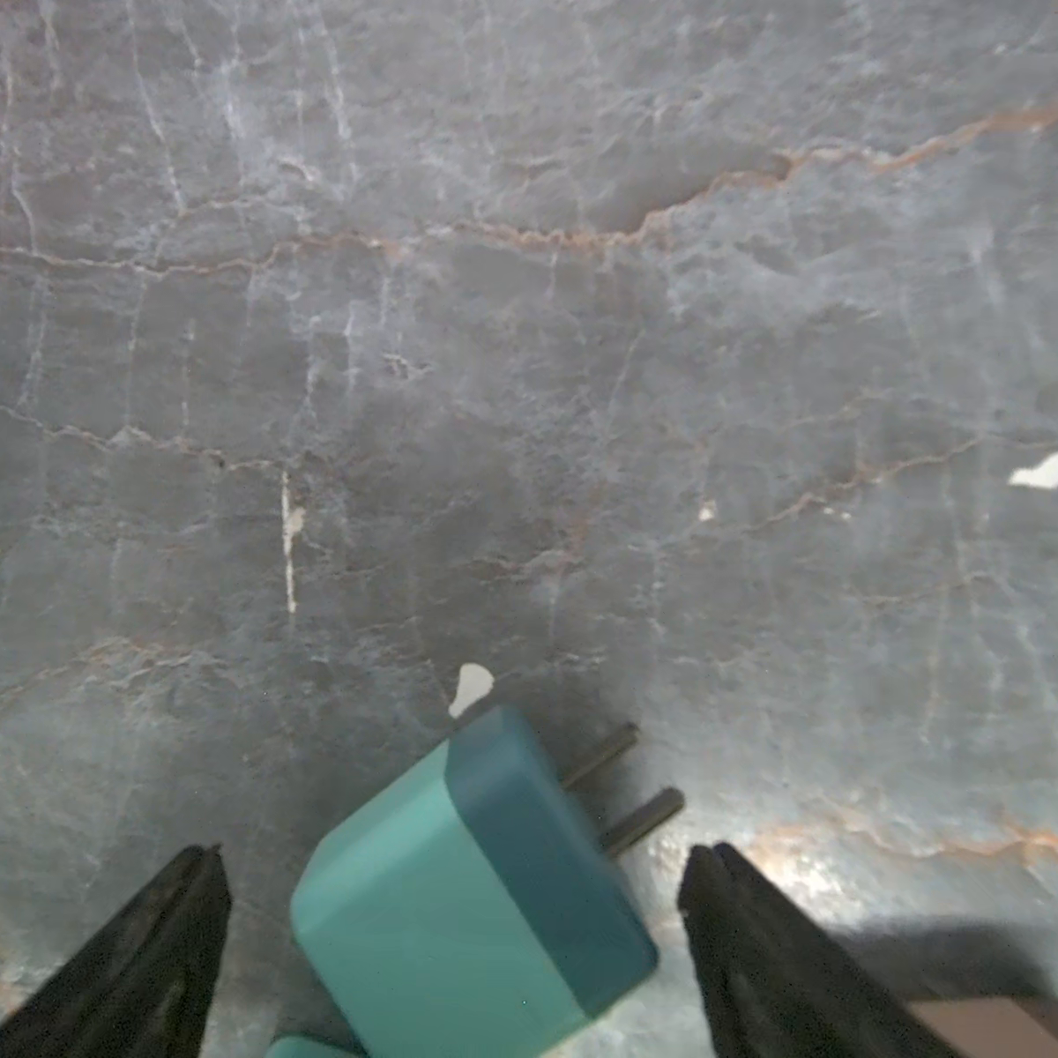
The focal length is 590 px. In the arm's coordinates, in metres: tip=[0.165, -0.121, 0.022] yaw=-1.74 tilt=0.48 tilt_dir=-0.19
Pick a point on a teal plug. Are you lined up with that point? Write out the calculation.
Teal plug: at (438, 935)
Where the gripper would land: (453, 870)
Gap right in the image ≈ -0.002 m
Gap up in the image ≈ -0.007 m
Image right, in the arm's axes = (cos(yaw), sin(yaw)) = (cos(-1.74), sin(-1.74)) = (-0.168, -0.986)
Image up, in the arm's axes = (-sin(yaw), cos(yaw)) = (0.986, -0.168)
Move = gap right × image right + gap up × image up = -0.002 × (-0.168, -0.986) + (-0.007) × (0.986, -0.168) = (-0.007, 0.003) m
Goal = tip + move = (0.165, -0.121) + (-0.007, 0.003) = (0.158, -0.118) m
Distance to move = √((-0.007)² + 0.003²) = 0.008 m
Lined up (within 0.02 m)? 0.008 < 0.02, so yes
